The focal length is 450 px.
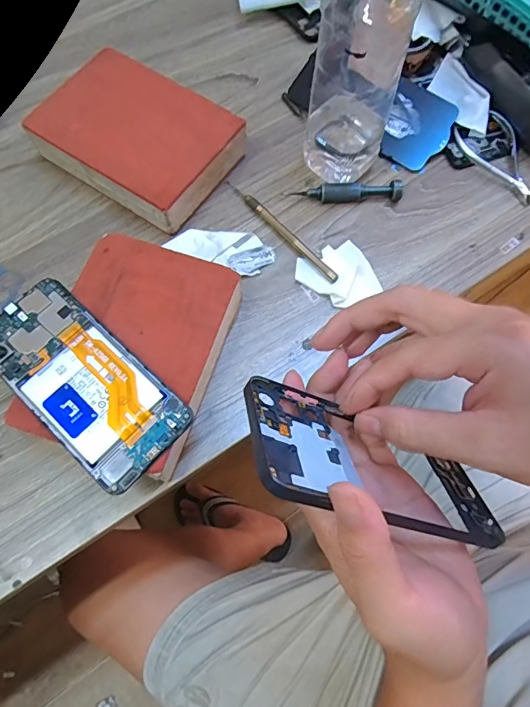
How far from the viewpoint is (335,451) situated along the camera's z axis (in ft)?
0.780

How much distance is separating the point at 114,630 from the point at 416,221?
533 millimetres

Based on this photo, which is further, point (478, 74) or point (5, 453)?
point (478, 74)

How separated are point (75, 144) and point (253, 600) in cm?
48.3

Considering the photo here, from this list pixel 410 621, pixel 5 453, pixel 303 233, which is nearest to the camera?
pixel 410 621

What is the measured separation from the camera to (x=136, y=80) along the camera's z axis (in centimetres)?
40.4

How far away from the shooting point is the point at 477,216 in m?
0.403

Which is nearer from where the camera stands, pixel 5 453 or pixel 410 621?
pixel 410 621

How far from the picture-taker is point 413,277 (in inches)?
15.14

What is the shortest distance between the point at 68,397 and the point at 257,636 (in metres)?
0.330

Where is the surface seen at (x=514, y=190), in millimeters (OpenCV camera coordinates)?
(228, -149, 408)

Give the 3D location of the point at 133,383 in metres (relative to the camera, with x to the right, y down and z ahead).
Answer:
(-0.089, 0.020, 0.301)

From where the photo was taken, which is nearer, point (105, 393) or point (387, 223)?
point (105, 393)

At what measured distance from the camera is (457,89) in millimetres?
439

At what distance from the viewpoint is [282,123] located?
440 millimetres

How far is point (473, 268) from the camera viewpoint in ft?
1.263

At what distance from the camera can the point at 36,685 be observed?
0.891 m

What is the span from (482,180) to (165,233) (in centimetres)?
29.8

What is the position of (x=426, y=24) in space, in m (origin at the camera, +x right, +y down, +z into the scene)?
(0.158, -0.323, 0.437)

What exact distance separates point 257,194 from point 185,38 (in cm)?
21.8

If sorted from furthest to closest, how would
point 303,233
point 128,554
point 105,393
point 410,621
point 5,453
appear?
point 128,554, point 303,233, point 5,453, point 105,393, point 410,621

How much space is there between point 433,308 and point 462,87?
32.4cm

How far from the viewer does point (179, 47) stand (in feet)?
1.542
